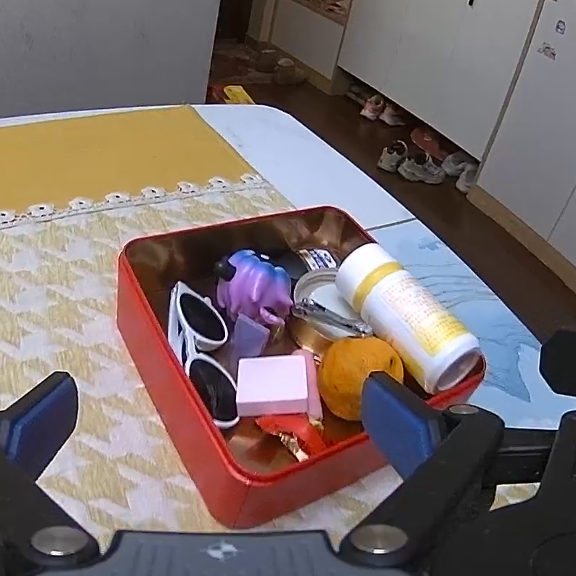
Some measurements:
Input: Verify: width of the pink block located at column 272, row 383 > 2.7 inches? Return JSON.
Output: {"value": false}
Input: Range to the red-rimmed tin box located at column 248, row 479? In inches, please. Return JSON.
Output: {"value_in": 9.3}
